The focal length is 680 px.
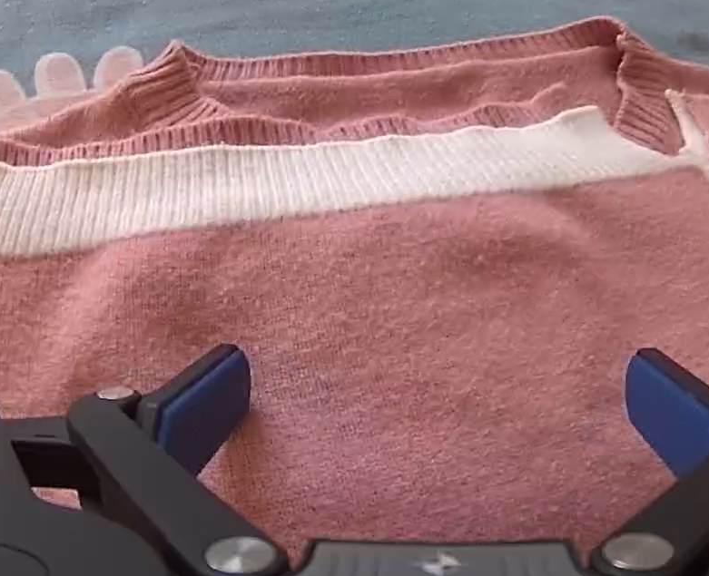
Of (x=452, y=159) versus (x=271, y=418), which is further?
(x=452, y=159)

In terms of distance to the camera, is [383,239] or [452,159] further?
[452,159]

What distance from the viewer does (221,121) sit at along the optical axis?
0.704 feet

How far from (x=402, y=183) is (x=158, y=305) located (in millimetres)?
86

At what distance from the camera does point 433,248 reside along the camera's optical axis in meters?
0.189

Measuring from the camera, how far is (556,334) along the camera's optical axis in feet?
0.589

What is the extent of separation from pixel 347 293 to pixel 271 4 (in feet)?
0.501

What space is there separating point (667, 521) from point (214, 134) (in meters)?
0.183

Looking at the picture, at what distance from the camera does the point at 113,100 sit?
212 millimetres

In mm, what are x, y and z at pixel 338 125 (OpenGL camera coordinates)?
(-6, 55, -228)

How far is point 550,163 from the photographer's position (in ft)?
0.742

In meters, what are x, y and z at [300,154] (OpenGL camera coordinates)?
(-0.017, 0.042, -0.214)

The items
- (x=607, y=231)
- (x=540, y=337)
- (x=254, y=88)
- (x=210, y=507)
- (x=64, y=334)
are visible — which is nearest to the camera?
(x=210, y=507)

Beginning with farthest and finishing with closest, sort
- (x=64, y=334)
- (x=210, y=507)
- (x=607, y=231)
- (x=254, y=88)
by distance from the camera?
(x=254, y=88)
(x=607, y=231)
(x=64, y=334)
(x=210, y=507)

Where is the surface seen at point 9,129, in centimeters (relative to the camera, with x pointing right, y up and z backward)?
(-12.3, 5.1, -21.2)

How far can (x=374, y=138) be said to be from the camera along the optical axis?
0.740 feet

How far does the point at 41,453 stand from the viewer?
0.093m

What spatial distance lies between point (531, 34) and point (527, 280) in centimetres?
13.8

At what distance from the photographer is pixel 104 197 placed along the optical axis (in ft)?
0.626

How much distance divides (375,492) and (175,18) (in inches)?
7.94

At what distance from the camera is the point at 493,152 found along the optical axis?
0.744 feet

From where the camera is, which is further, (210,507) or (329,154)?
(329,154)

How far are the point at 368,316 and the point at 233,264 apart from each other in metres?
0.039
